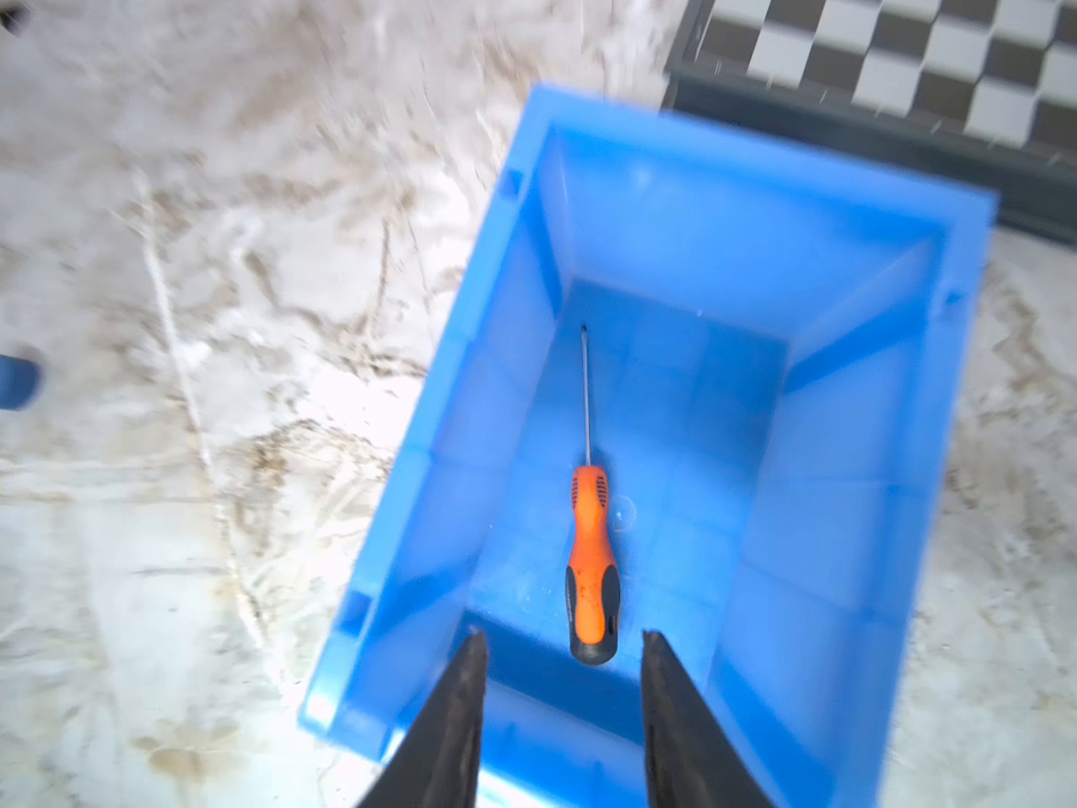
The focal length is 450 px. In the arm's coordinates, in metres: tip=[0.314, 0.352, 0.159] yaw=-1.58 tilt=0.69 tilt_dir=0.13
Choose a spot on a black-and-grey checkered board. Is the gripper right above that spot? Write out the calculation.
Black-and-grey checkered board: pixel (1047, 77)
Going straight down, the gripper lands at: (587, 575)
Gap right in the image ≈ 0.229 m
Gap up in the image ≈ 0.219 m
Image right, in the arm's axes = (cos(yaw), sin(yaw)) = (cos(-1.58), sin(-1.58)) = (-0.009, -1.000)
Image up, in the arm's axes = (-sin(yaw), cos(yaw)) = (1.000, -0.009)
Move = gap right × image right + gap up × image up = 0.229 × (-0.009, -1.000) + 0.219 × (1.000, -0.009) = (0.217, -0.231) m
Goal = tip + move = (0.314, 0.352) + (0.217, -0.231) = (0.531, 0.121) m
Distance to move = √(0.217² + (-0.231)²) = 0.317 m
Lined up (within 0.02 m)? 0.317 ≥ 0.02, so no
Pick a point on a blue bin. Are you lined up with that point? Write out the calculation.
Blue bin: pixel (765, 273)
Going straight down, the gripper lands at: (587, 575)
Gap right in the image ≈ 0.078 m
Gap up in the image ≈ 0.119 m
Image right, in the arm's axes = (cos(yaw), sin(yaw)) = (cos(-1.58), sin(-1.58)) = (-0.009, -1.000)
Image up, in the arm's axes = (-sin(yaw), cos(yaw)) = (1.000, -0.009)
Move = gap right × image right + gap up × image up = 0.078 × (-0.009, -1.000) + 0.119 × (1.000, -0.009) = (0.118, -0.079) m
Goal = tip + move = (0.314, 0.352) + (0.118, -0.079) = (0.432, 0.273) m
Distance to move = √(0.118² + (-0.079)²) = 0.142 m
Lined up (within 0.02 m)? 0.142 ≥ 0.02, so no
